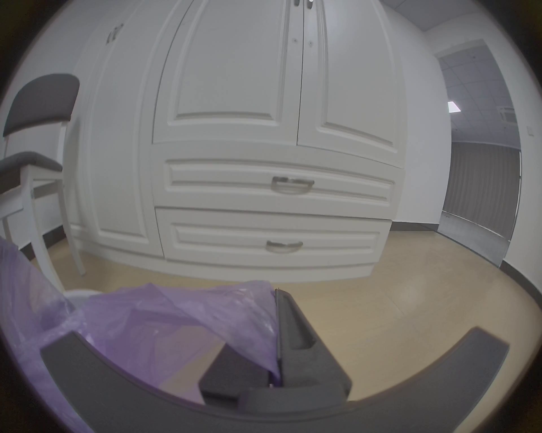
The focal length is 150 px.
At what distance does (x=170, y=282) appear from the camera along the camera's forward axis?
41.9 cm

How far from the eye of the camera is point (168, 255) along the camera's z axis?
42.3cm

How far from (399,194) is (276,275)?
0.514 metres

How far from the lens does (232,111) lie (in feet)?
1.030

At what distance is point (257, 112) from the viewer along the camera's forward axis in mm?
320

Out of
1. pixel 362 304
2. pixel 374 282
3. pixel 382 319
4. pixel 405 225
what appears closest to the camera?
pixel 382 319

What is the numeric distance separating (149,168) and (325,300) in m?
0.673

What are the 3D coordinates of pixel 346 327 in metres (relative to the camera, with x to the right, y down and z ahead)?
(0.207, 0.306, 0.315)

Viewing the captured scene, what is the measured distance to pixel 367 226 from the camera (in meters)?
0.436

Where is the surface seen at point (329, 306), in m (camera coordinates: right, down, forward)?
(0.182, 0.279, 0.395)

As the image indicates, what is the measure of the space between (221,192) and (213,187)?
26 mm

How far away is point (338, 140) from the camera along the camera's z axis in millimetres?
352

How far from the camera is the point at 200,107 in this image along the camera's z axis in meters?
0.301

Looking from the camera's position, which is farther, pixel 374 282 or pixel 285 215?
pixel 374 282

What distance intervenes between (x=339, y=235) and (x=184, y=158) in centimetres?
50.5

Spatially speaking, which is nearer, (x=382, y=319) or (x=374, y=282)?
(x=382, y=319)

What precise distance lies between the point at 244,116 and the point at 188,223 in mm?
330

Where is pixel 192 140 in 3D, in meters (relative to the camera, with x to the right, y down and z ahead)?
(-0.204, -0.197, 0.324)

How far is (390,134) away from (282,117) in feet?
1.170

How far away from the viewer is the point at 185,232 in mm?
403

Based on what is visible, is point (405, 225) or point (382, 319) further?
point (405, 225)

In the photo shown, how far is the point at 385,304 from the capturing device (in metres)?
0.376

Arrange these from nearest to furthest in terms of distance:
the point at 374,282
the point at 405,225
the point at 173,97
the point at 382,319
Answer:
1. the point at 173,97
2. the point at 382,319
3. the point at 374,282
4. the point at 405,225
